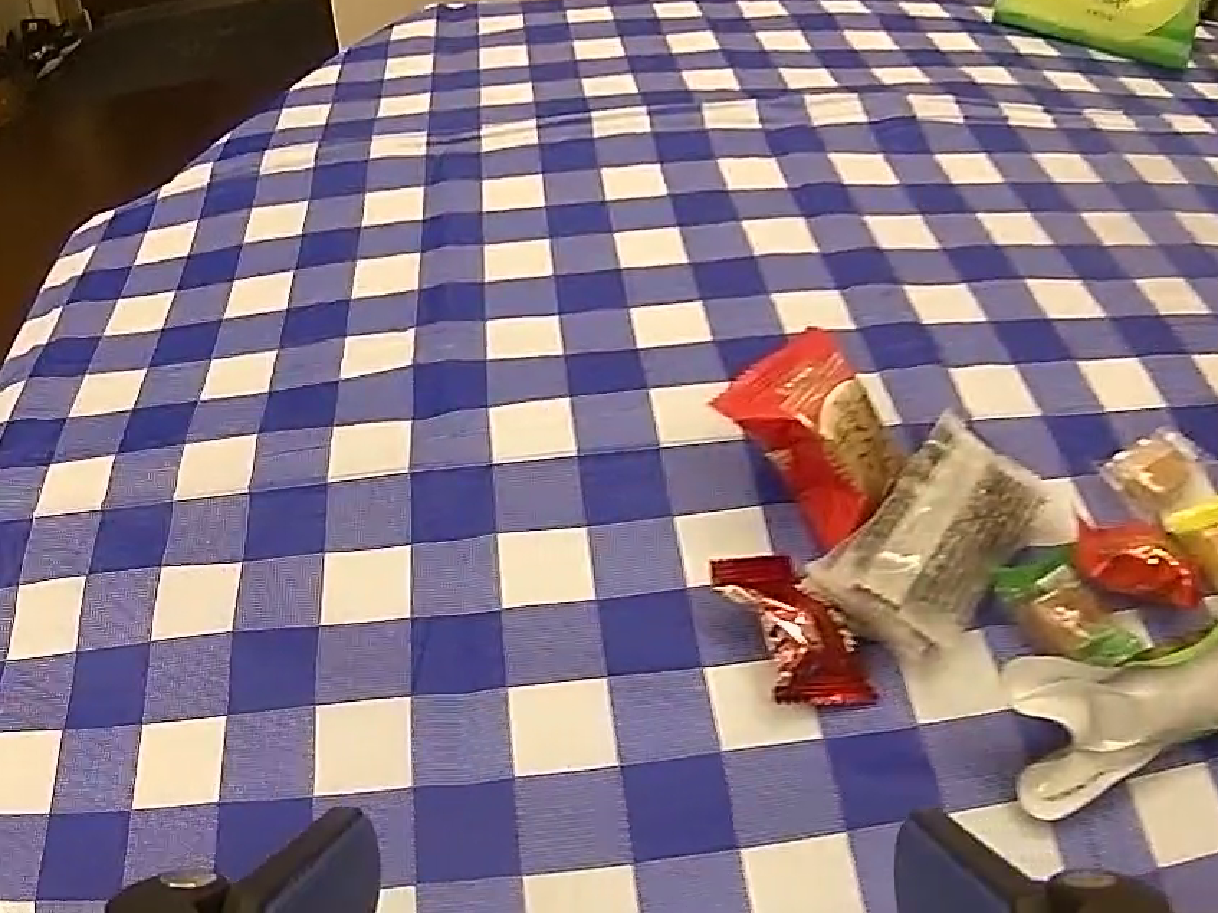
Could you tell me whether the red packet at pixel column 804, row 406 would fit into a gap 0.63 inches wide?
No

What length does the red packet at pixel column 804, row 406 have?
I'd guess 2.3 inches.

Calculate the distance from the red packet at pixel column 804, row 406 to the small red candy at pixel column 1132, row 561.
roughly 4.4 inches

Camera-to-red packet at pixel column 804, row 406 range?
Maybe 12.4 inches.

